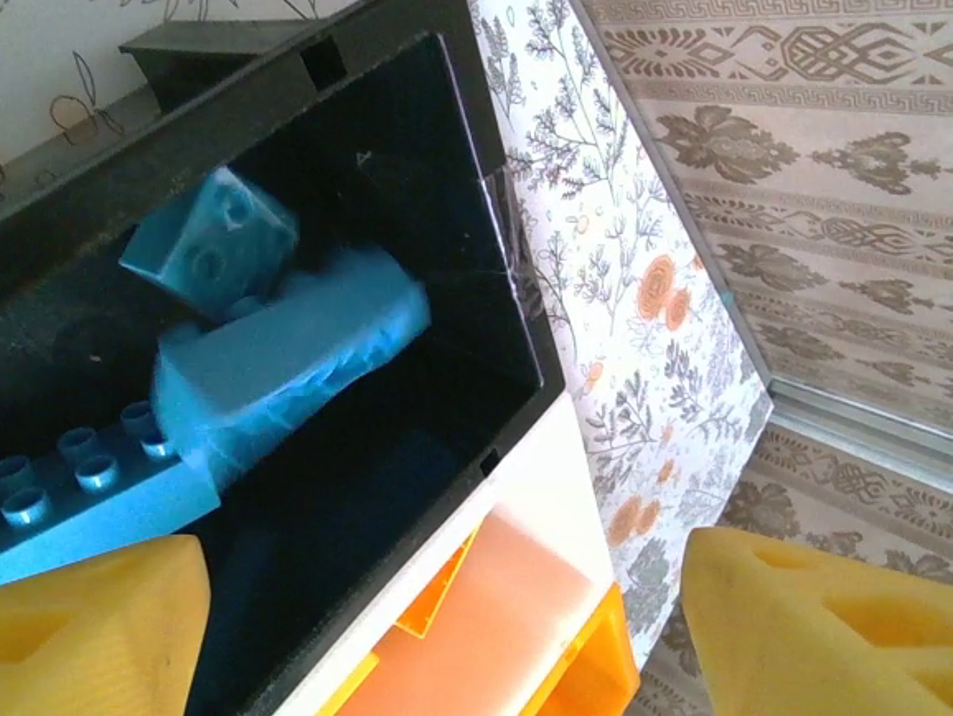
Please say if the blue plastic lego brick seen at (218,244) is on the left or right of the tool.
left

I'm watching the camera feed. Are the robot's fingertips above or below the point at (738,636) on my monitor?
above

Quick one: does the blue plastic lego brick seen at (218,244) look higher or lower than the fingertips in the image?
higher

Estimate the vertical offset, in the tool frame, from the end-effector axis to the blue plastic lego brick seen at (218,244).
up: 1.8 cm

